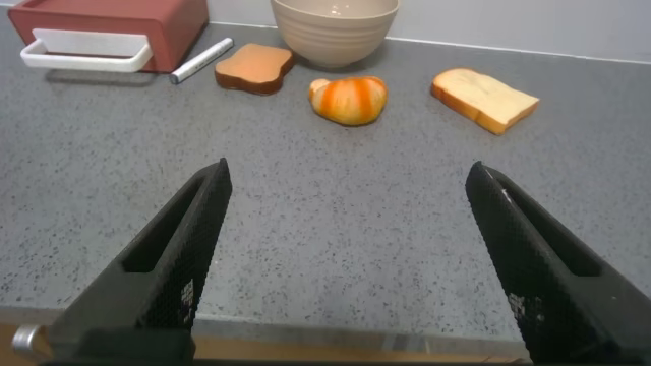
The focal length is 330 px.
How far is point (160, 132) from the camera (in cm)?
39.5
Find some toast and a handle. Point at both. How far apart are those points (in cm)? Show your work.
Toast: at (478, 96), depth ≈ 46.9 cm
Handle: at (127, 46), depth ≈ 44.9 cm
Offset across the image ≈ 49.4 cm
Depth offset = 46.9 - 44.9 = 2.0 cm
Straight-line distance = sqrt(offset across the image^2 + depth offset^2) = sqrt(49.4^2 + 2.0^2) = 49.4 cm
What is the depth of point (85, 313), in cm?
6.5
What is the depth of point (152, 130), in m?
0.397
